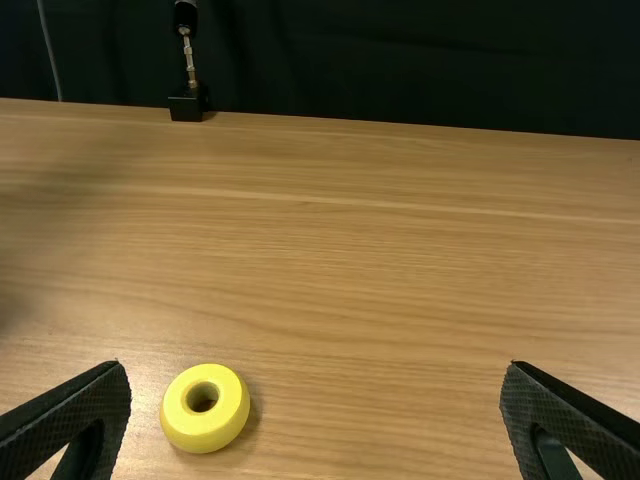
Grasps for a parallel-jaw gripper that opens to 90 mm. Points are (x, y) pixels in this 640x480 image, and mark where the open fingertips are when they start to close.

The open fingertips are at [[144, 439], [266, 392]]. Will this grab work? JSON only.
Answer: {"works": true}

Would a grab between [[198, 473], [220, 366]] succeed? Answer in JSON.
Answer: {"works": true}

